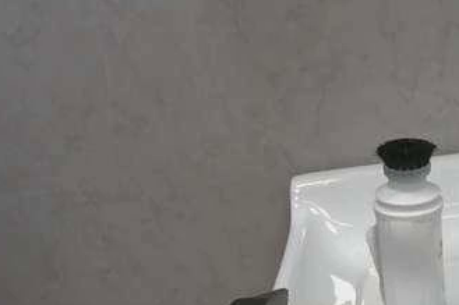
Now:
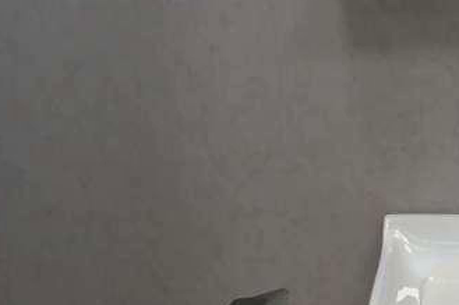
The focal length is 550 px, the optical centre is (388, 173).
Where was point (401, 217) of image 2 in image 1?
[316, 180]
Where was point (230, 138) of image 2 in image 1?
[21, 88]
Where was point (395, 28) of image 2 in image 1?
out of view
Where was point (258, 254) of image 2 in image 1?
[113, 261]
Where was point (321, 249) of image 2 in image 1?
[207, 241]
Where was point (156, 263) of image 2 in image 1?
out of view
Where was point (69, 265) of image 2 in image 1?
out of view
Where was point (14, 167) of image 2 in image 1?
out of view
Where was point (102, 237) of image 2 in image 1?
out of view
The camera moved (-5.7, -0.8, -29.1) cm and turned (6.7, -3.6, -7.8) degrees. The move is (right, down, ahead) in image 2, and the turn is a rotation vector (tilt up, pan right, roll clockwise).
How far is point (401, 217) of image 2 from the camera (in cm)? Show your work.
Same point in image 1: (316, 180)
Lens distortion: small
Without the rotation = (316, 180) rotated by (-6.7, 3.6, 7.8) degrees = (346, 237)
Shift in x = 346 - 401 = -55 px
Pixels from centre = 346 - 388 = -42 px
Depth = (focal length * move right - pixels from centre * move ahead) / shift = (550 * (-5.7) - (-42) * (-29.1)) / (-55) = (-3135 - 1222.2) / (-55) = -4357.2 / (-55) = 79.2 cm
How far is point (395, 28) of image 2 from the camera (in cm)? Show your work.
Same point in image 1: out of view, so can't triangulate
Estimated depth ≈ 75.6 cm
